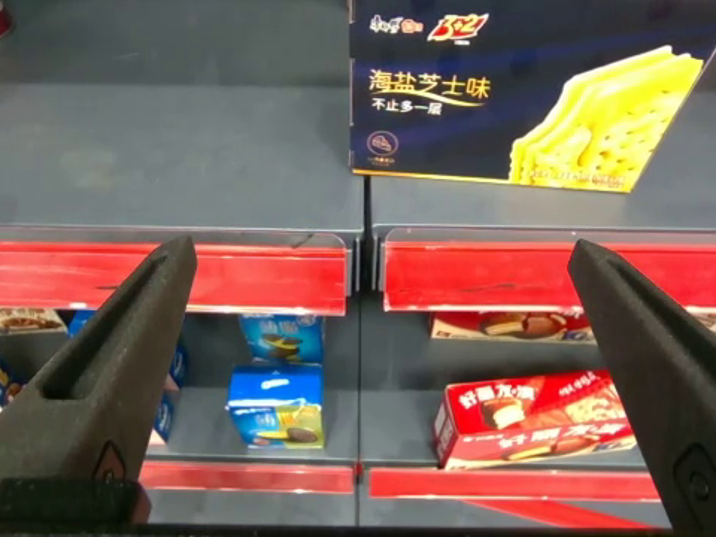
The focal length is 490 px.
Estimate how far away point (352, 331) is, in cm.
69.3
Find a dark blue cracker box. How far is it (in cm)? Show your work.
Location: (549, 90)
Edge pixels: (351, 96), (688, 96)
Size in pixels = 688 − 351 = 337 px
Real size ≈ 15.7 cm
Distance from the camera = focal length × real size ÷ size in pixels = 490 × 15.7 ÷ 337 = 22.8 cm
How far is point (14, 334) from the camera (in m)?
0.67
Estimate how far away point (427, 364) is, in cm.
66.2
